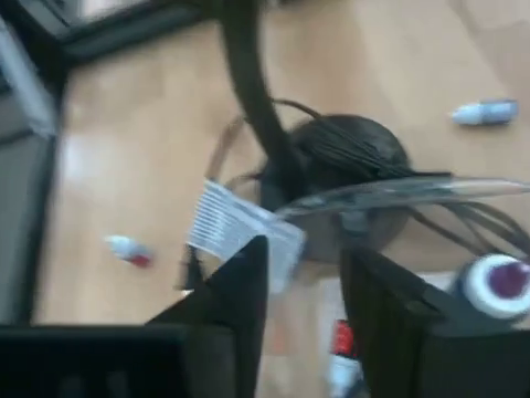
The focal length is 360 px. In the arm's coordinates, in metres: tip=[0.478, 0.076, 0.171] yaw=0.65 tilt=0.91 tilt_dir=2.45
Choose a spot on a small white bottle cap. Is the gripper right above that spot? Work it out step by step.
Small white bottle cap: at (500, 285)
Going straight down, the gripper lands at: (353, 343)
Gap right in the picture ≈ 0.075 m
Gap up in the picture ≈ 0.008 m
Picture right, in the arm's axes = (cos(yaw), sin(yaw)) = (cos(0.65), sin(0.65)) = (0.796, 0.605)
Picture up, in the arm's axes = (-sin(yaw), cos(yaw)) = (-0.605, 0.796)
Move = gap right × picture right + gap up × picture up = 0.075 × (0.796, 0.605) + 0.008 × (-0.605, 0.796) = (0.055, 0.052) m
Goal = tip + move = (0.478, 0.076) + (0.055, 0.052) = (0.533, 0.128) m
Length of the move = √(0.055² + 0.052²) = 0.076 m
Lined up (within 0.02 m)? 0.076 ≥ 0.02, so no
